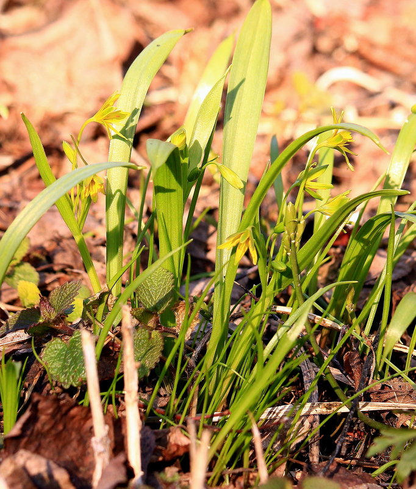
The camera's distance to the brown dried leaf located at (353, 366) comes out to 0.27 m.
The distance from the camera to the yellow flower located at (338, 140) is 0.24 m.
The 3D distance between the yellow flower located at (338, 140) and the broad green leaf located at (124, 144) comes to 0.08 m.
Compared with the yellow star-shaped flower located at (241, 245), the broad green leaf located at (124, 144) is farther from the lens by 0.04 m.
